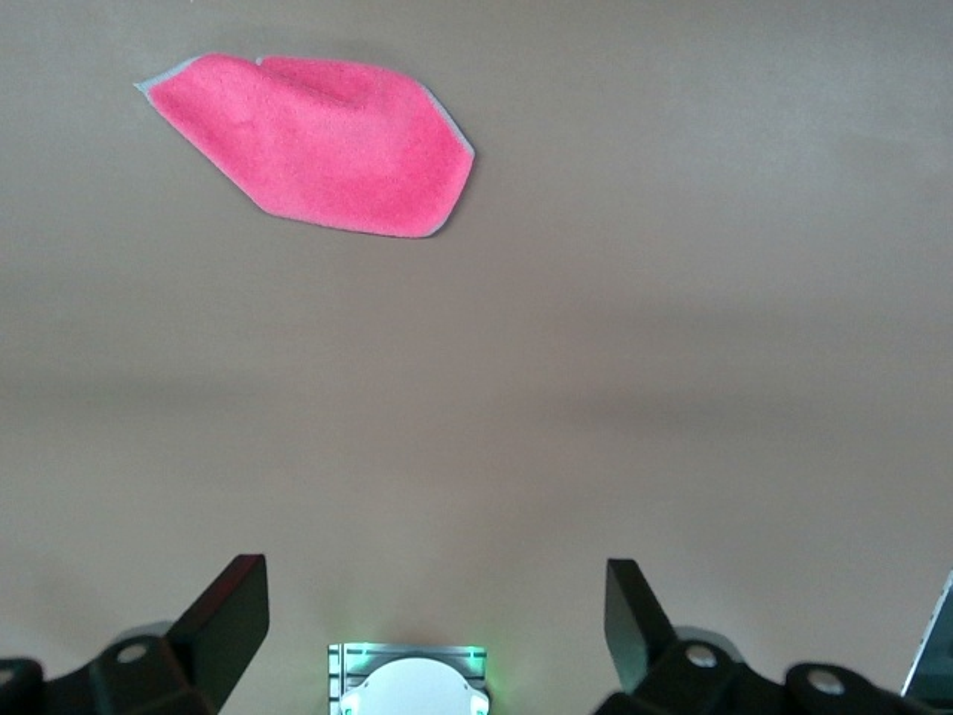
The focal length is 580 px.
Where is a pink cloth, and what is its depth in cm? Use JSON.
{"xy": [332, 142], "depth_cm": 52.1}
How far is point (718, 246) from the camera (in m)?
0.572
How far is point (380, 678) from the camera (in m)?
0.703
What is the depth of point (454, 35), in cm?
50.4
